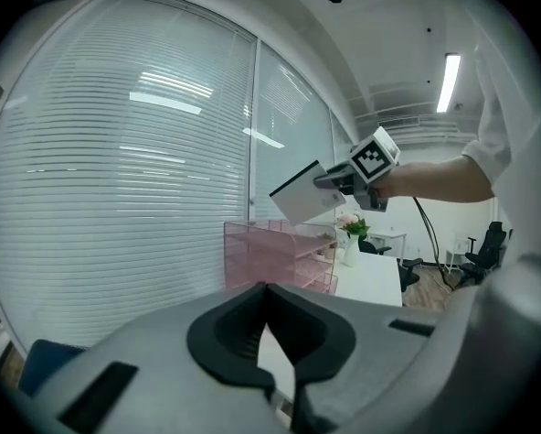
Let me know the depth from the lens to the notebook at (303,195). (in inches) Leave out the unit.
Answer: 14.1
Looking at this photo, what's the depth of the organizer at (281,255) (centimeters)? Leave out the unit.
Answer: 29.1
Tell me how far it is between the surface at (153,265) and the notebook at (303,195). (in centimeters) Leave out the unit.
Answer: 51.0
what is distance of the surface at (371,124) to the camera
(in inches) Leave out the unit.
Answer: 103.4
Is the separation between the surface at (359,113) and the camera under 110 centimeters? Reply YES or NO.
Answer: NO
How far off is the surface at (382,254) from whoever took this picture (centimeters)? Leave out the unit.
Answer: 154.8
